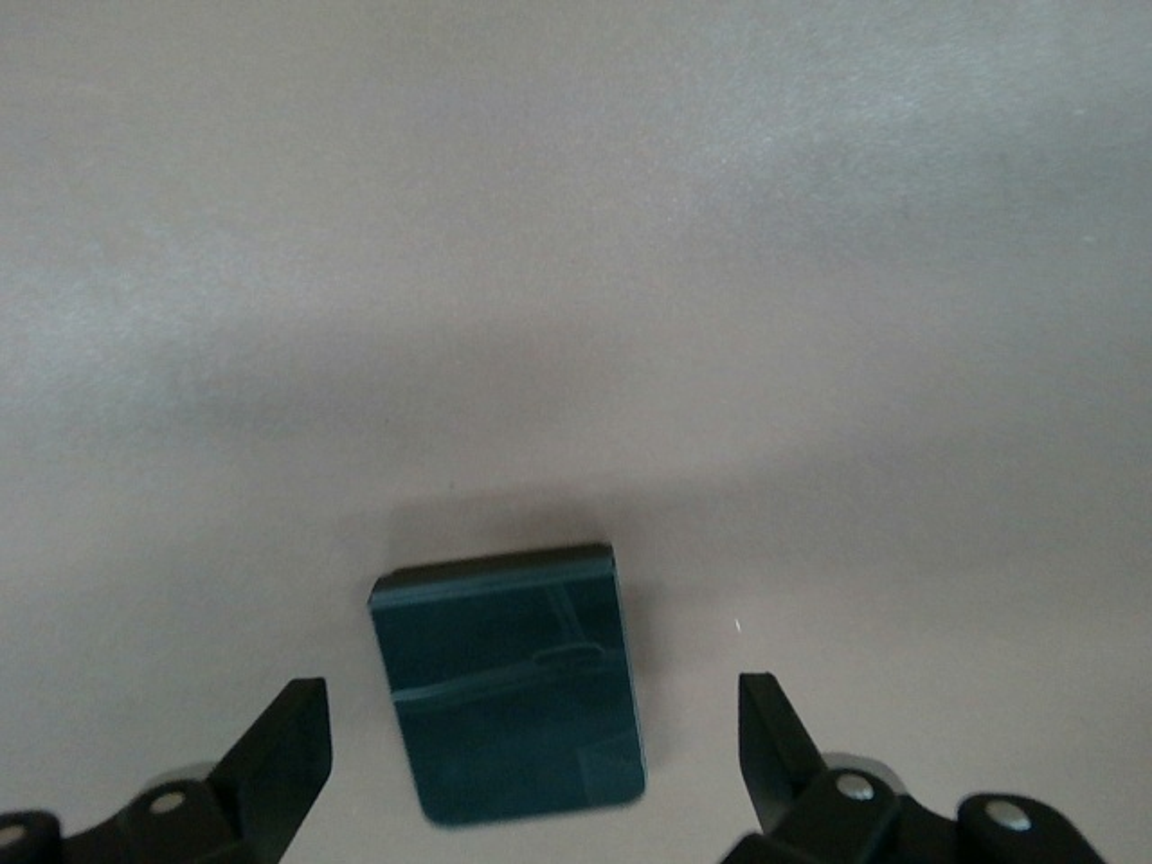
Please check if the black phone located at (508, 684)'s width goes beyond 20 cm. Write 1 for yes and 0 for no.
0
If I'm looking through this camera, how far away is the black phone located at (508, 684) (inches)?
8
